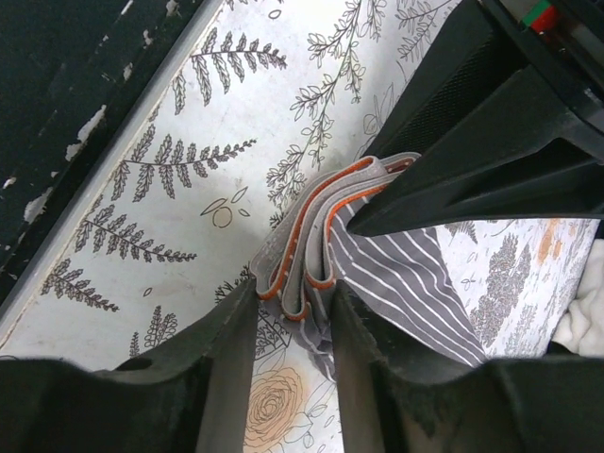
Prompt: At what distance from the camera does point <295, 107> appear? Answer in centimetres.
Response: About 14.6 centimetres

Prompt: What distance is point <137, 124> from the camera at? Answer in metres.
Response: About 0.111 metres

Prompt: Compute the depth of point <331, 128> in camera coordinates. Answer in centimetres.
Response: About 16.0 centimetres

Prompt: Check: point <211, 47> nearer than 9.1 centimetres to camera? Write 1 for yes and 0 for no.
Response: 0

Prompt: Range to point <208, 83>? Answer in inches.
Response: About 4.8 inches

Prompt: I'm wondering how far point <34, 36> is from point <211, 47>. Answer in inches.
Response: About 1.8 inches

